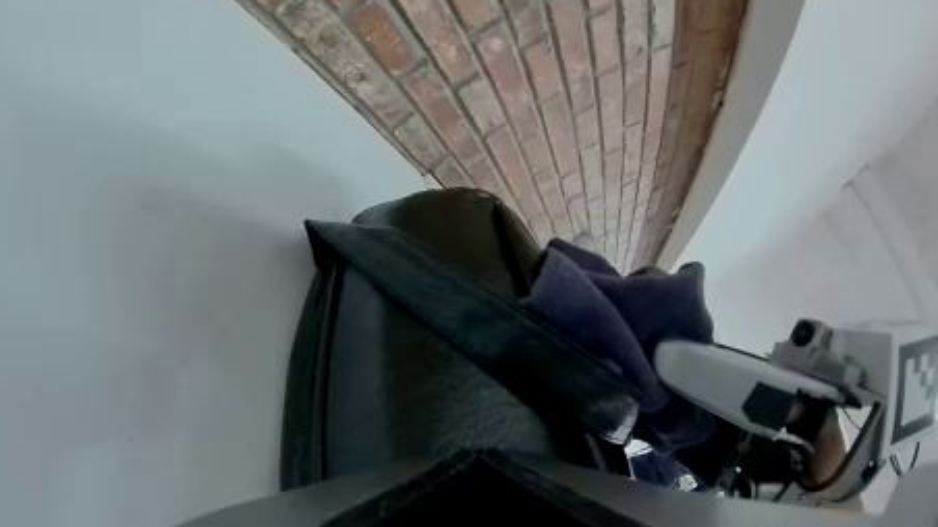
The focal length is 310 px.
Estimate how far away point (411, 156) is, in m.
0.529
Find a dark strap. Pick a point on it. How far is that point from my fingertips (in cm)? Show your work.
Where the fingertips would meet: at (491, 446), depth ≈ 11.0 cm
Dark strap: at (526, 355), depth ≈ 13.5 cm
Forward = object depth - fingertip depth = 13.5 - 11.0 = 2.5 cm
Right of the fingertips ≈ 1.7 cm
Down from the fingertips ≈ -3.0 cm
Distance = √(forward² + right² + down²) = √(2.5² + 1.7² + (-3.0)²) = 4.3 cm
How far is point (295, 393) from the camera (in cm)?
14.4
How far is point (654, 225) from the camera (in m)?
1.205
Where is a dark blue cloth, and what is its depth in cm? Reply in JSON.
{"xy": [613, 314], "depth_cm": 13.6}
